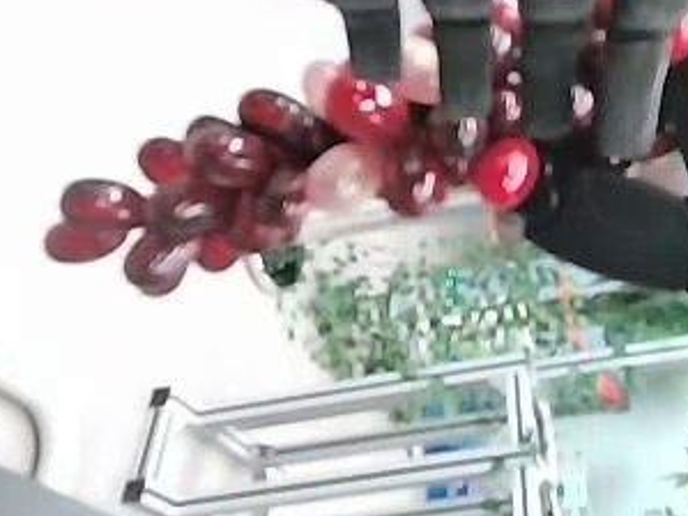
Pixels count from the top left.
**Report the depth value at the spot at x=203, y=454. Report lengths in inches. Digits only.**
59.1

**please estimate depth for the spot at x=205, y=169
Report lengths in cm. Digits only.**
20.5

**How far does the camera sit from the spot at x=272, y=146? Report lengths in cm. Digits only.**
20.5

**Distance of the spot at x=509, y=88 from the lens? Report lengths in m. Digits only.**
0.168

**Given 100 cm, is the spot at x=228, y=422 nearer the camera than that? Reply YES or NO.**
NO.

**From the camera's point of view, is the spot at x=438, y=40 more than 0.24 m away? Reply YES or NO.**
NO.

